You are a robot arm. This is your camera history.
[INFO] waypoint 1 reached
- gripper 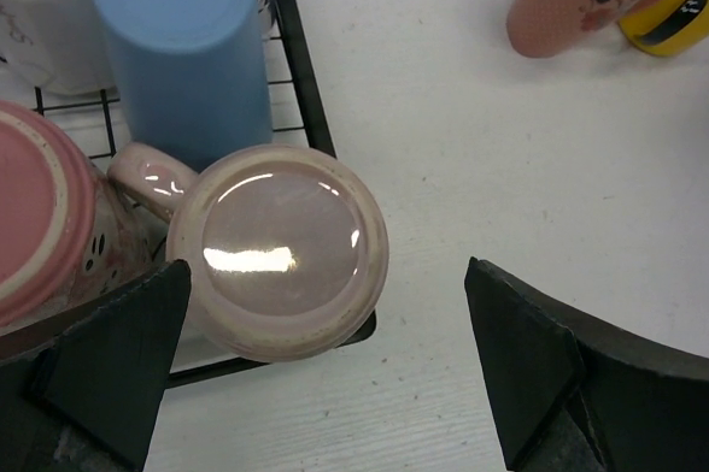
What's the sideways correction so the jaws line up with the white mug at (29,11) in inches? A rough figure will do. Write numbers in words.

six inches left

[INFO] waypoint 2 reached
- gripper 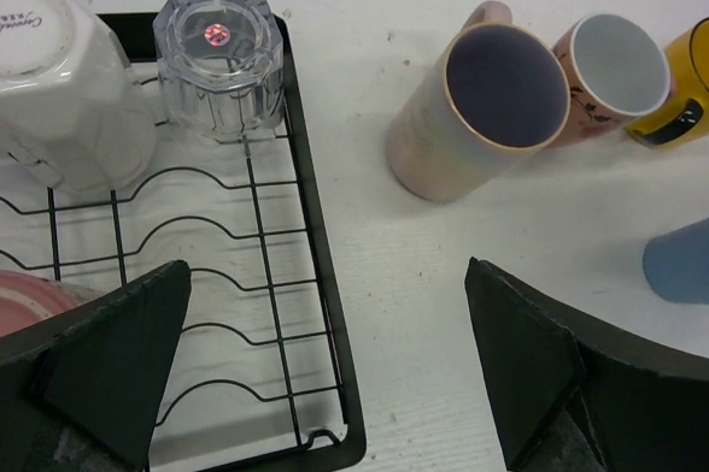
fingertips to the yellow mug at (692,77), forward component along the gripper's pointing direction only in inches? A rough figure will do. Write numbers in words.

nine inches

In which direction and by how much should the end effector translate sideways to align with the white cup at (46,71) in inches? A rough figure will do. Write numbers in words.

five inches left

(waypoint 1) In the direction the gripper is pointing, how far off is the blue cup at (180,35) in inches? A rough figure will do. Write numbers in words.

three inches

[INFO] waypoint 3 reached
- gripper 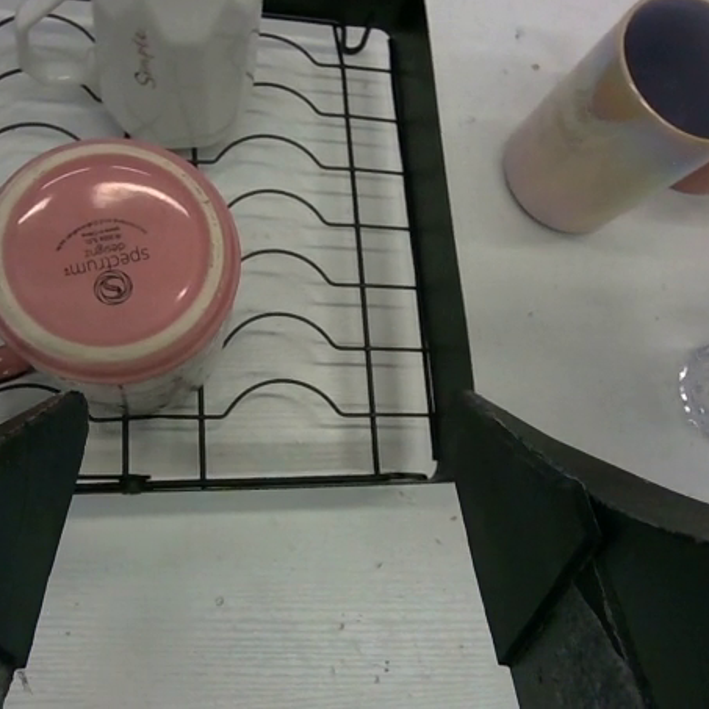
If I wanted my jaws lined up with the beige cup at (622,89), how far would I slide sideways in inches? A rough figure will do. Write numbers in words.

seven inches right

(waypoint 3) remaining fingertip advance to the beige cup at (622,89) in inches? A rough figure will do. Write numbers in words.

eight inches

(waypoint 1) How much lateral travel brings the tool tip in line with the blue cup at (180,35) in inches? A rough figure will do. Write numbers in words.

two inches left

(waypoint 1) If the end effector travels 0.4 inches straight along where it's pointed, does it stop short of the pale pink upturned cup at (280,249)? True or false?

true

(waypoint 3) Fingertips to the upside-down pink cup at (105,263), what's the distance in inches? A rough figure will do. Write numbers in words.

three inches

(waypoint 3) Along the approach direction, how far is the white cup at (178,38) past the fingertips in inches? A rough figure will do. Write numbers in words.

seven inches

